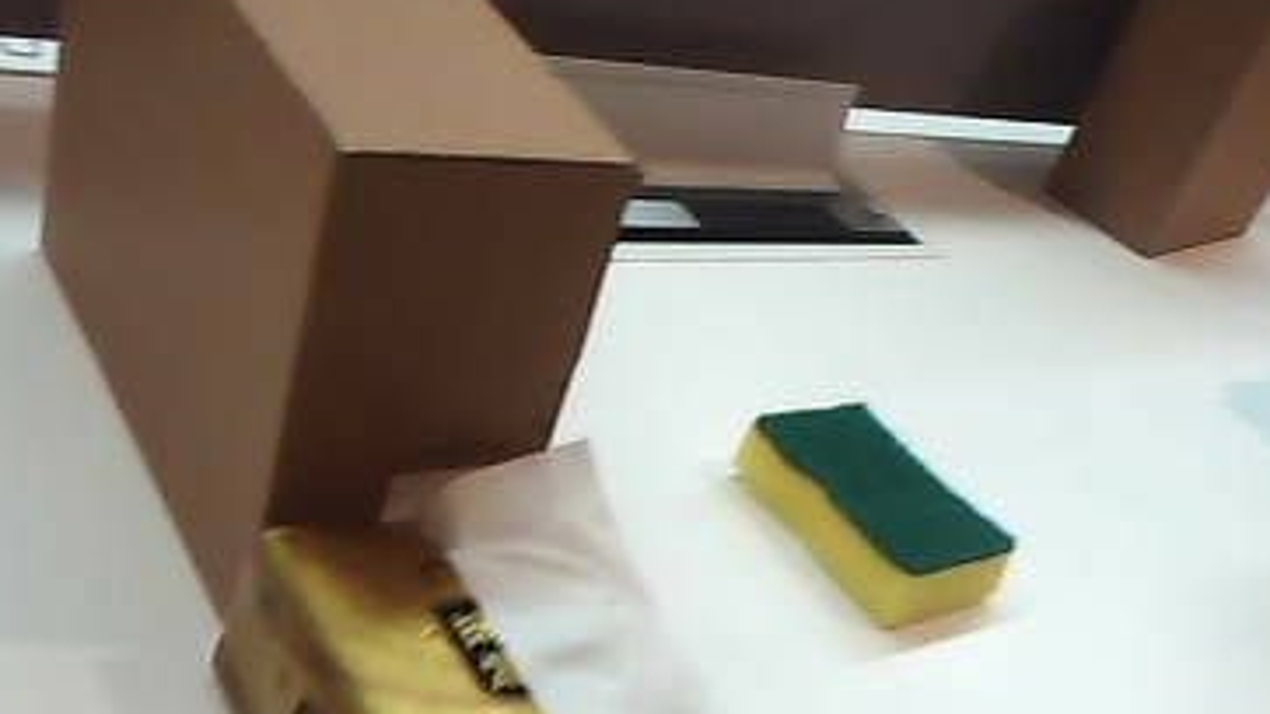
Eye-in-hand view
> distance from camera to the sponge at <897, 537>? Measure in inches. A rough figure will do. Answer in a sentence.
The distance from the camera to the sponge at <897, 537> is 25 inches.
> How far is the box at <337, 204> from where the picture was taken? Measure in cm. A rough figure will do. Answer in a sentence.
The camera is separated from the box at <337, 204> by 41 centimetres.
